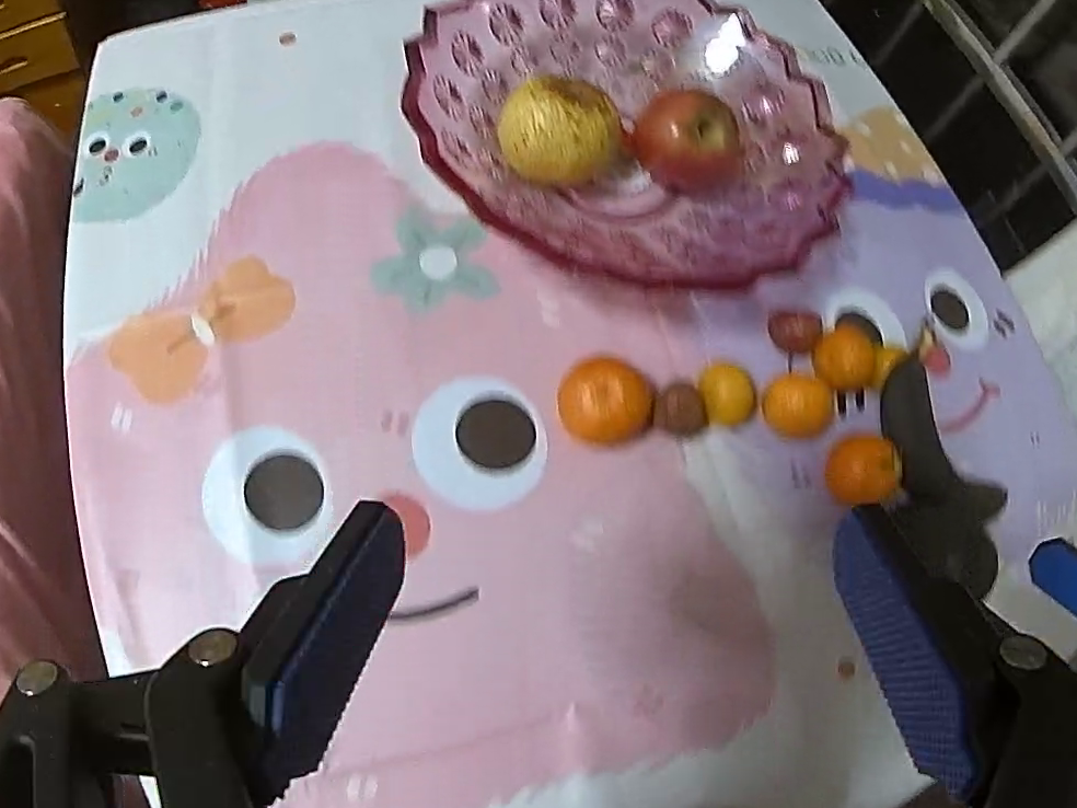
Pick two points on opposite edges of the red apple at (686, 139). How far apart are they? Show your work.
Real size ≈ 6.4 cm
Edge pixels: (686, 90), (686, 193)
Size in pixels = 193 - 90 = 103 px
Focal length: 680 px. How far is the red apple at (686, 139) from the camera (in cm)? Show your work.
Depth = focal length · real size / size in pixels = 680 · 6.4 / 103 = 42.3 cm
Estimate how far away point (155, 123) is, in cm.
35.6
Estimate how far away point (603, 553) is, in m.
0.325
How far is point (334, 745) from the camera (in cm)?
24.9
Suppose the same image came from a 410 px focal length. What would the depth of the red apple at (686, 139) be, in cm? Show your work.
Depth = focal length · real size / size in pixels = 410 · 6.4 / 103 = 25.5 cm
